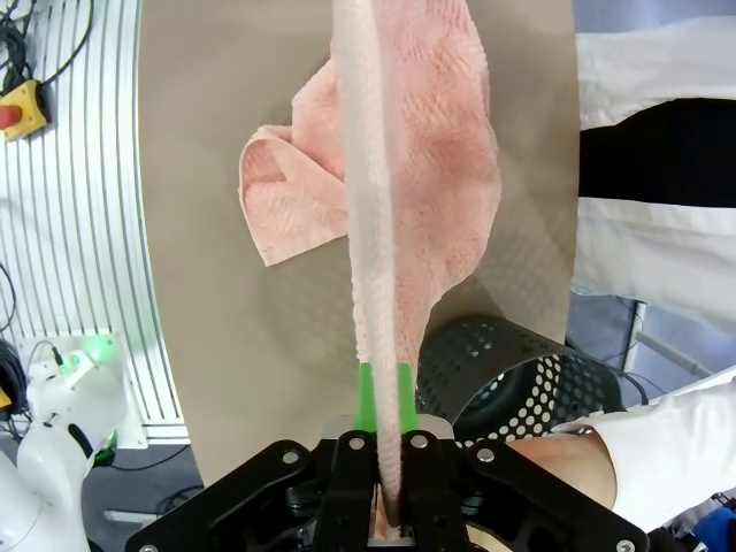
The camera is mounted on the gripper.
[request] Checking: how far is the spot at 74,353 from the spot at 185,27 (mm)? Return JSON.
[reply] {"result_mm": 558}
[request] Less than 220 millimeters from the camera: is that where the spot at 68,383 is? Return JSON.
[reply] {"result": false}
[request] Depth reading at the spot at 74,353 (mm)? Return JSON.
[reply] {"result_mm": 592}
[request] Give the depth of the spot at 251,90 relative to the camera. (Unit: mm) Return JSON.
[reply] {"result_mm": 438}
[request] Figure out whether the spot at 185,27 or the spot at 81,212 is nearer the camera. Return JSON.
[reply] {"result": "spot at 185,27"}
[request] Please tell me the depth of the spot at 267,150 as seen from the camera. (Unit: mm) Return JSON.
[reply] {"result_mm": 442}
